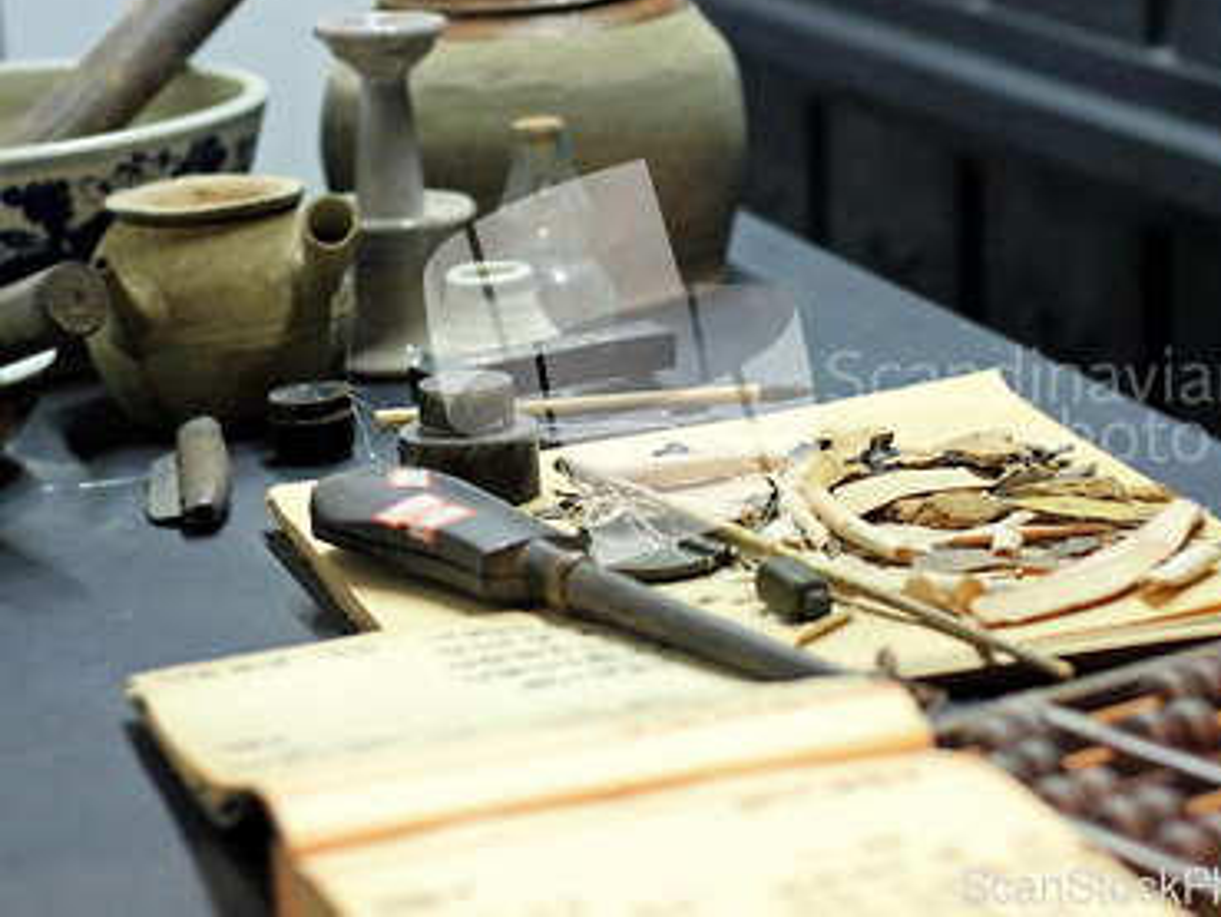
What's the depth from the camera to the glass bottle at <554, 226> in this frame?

1.33m

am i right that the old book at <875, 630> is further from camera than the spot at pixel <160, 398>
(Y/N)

N

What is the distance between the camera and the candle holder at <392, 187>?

1.31m

